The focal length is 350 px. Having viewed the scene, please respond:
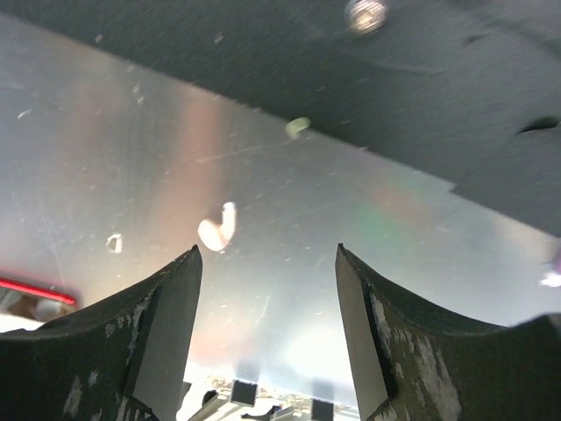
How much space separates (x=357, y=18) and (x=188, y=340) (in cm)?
12.3

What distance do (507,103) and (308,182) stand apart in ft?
0.270

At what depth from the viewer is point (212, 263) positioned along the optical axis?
22.7 centimetres

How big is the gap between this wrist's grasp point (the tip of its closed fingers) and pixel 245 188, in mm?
39

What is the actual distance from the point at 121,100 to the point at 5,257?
0.205 meters

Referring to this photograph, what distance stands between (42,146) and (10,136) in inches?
0.55

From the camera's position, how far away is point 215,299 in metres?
0.267

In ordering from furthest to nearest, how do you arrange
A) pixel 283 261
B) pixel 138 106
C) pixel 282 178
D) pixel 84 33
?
pixel 283 261
pixel 282 178
pixel 138 106
pixel 84 33

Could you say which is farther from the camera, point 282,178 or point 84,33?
point 282,178

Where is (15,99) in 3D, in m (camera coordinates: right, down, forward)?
(-0.114, -0.048, 0.145)

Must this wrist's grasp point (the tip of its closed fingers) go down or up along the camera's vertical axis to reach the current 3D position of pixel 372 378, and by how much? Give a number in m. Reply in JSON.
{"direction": "down", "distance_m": 0.026}

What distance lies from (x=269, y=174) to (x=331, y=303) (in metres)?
0.128

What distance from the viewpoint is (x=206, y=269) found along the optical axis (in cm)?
23.4

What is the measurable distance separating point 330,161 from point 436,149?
1.68 inches

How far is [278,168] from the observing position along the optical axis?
0.510 feet

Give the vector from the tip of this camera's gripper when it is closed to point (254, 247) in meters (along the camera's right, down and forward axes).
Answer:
(-0.011, 0.002, 0.057)

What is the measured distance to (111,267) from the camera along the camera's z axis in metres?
0.250

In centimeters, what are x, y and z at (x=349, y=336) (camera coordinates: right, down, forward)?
(2.4, 4.5, 12.3)

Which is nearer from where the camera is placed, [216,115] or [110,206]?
[216,115]

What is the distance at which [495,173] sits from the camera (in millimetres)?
141

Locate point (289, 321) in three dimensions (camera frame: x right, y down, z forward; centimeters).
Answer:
(0.6, 8.9, 27.9)

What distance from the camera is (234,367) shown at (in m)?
0.396

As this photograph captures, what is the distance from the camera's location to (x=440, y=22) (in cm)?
10.2

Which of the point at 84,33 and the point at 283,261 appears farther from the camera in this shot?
the point at 283,261

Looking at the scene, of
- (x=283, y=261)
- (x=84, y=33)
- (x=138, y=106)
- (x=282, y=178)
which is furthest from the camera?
(x=283, y=261)

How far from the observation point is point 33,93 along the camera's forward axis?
0.141 m

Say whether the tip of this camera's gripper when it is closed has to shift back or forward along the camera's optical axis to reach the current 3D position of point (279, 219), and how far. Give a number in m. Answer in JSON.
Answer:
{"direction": "forward", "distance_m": 0.034}
